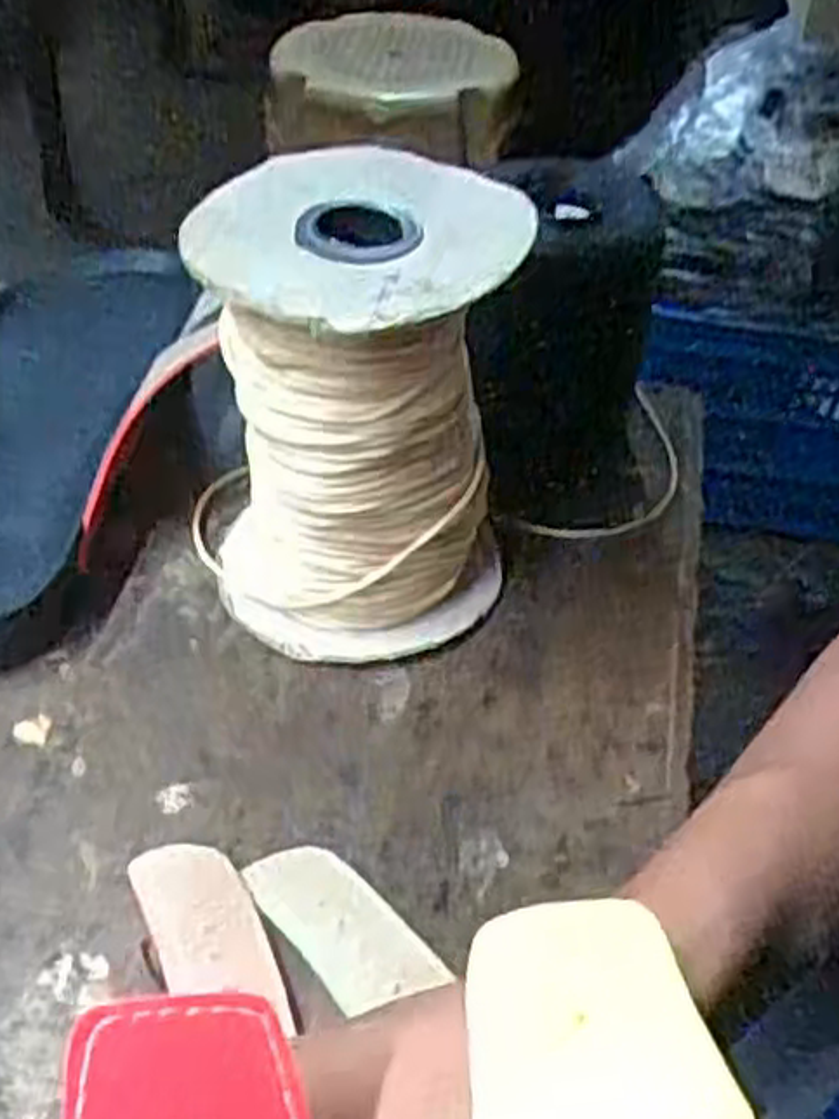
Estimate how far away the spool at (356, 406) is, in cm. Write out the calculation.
Endpoints: (356, 145), (356, 663)
Actual size ≈ 17.2 cm
Size in pixels = 663 − 145 = 518 px
Focal length ≈ 1190 px
Depth = focal length × actual size / size in pixels = 1190 × 17.2 / 518 = 39.5 cm
